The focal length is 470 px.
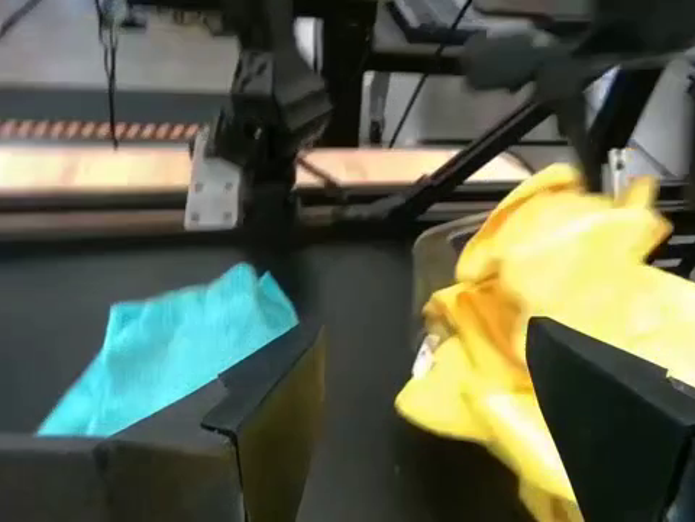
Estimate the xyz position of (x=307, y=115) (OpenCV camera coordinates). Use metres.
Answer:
(-0.034, -0.127, 0.416)

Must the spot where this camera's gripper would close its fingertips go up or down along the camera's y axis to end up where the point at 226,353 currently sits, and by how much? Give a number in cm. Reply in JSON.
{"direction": "down", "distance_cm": 4.4}

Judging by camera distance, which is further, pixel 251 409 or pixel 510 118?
pixel 510 118

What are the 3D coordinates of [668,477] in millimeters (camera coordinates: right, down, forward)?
(43, 29, 59)

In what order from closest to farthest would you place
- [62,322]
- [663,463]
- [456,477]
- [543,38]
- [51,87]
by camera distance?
[663,463] → [543,38] → [456,477] → [62,322] → [51,87]

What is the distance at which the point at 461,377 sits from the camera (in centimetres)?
26.4

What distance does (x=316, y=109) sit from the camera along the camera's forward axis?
423 millimetres

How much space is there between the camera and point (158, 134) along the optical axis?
2137 mm

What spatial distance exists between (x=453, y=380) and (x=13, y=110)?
2566 mm

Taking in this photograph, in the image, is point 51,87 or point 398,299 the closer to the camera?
point 398,299

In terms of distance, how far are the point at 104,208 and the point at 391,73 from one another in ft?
1.78

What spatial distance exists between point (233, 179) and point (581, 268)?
1.200 ft

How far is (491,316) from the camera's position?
25.4 cm

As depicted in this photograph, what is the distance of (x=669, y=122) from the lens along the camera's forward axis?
281.6 centimetres

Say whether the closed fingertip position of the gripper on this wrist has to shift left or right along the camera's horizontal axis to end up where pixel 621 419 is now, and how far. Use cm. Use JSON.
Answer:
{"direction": "right", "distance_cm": 2.3}

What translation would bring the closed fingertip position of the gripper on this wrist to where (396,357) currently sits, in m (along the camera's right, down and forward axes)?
(0.022, 0.060, 0.281)

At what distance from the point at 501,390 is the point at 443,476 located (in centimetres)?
11.9

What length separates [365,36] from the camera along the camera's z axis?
78.4 cm

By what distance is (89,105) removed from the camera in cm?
228.4

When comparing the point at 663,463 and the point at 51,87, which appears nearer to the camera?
the point at 663,463

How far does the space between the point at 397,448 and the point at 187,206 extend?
31.2 cm

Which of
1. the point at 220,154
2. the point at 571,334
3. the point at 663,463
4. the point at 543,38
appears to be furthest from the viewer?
the point at 220,154

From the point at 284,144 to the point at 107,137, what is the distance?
1970 mm

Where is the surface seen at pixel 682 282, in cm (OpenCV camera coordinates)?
(21.6, 1.3, 28.3)

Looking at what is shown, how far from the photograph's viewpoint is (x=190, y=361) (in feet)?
1.10

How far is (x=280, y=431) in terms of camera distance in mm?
73

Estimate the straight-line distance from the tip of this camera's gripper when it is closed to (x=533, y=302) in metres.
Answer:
0.16
